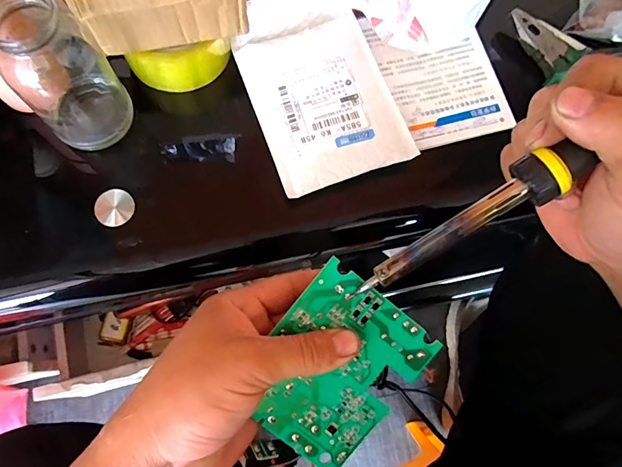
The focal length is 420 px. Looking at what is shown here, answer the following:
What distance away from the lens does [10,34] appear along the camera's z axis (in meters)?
0.316

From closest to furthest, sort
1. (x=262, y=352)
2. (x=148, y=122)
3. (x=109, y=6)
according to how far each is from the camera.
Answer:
1. (x=262, y=352)
2. (x=109, y=6)
3. (x=148, y=122)

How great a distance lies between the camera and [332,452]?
0.790 ft

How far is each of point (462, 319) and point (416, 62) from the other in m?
0.463

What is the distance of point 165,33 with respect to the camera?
351 millimetres

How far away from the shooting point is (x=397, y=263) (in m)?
0.223

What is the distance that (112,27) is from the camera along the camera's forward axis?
1.089 ft

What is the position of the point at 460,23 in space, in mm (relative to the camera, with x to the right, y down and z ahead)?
(135, -189, 390)

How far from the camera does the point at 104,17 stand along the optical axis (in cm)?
32.1

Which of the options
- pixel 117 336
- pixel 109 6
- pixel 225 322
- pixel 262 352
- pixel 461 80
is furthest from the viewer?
pixel 117 336

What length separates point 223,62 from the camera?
16.25 inches

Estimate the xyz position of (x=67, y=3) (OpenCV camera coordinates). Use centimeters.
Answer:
(-17.8, -16.7, 30.7)

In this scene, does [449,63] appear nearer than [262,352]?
No

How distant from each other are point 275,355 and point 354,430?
0.253 feet

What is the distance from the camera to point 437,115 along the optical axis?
0.416 metres

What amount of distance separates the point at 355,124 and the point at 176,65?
169 millimetres

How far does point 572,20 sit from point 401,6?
19.2cm

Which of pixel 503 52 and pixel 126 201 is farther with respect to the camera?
pixel 503 52

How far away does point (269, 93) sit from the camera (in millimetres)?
402

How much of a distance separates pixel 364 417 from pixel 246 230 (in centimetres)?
50.5

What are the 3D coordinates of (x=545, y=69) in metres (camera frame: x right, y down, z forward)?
(0.229, -0.160, 0.423)

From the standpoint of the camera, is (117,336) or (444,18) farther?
(117,336)
